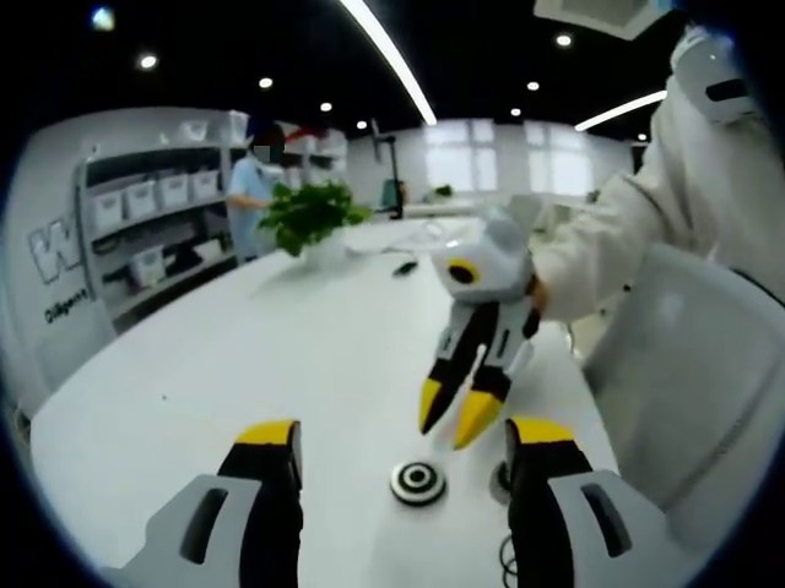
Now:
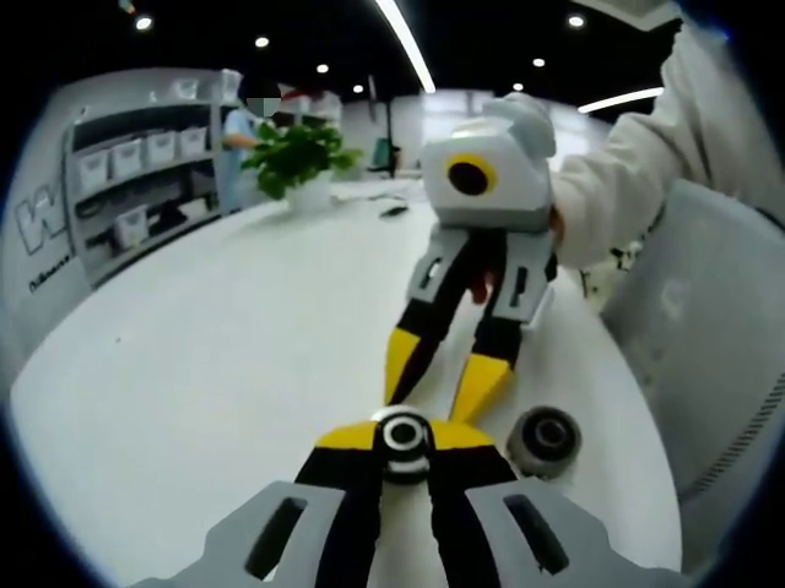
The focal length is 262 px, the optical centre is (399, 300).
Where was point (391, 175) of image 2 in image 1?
[400, 214]
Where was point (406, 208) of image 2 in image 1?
[416, 264]
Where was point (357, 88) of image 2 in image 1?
[361, 124]
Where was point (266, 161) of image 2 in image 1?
[283, 220]
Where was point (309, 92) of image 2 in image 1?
[314, 131]
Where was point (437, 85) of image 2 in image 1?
[438, 116]
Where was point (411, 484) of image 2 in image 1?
[425, 506]
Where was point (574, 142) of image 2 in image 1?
[574, 162]
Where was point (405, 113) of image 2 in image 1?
[408, 147]
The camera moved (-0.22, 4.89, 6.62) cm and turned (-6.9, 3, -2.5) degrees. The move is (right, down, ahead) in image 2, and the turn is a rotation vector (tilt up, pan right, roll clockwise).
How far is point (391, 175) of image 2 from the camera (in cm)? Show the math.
Same point in image 1: (400, 214)
Lens distortion: too large to triangulate
Depth by eye ≈ 193.1 cm
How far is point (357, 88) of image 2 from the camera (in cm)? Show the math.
Same point in image 1: (361, 124)
Lens distortion: too large to triangulate
Depth by eye ≈ 381.7 cm
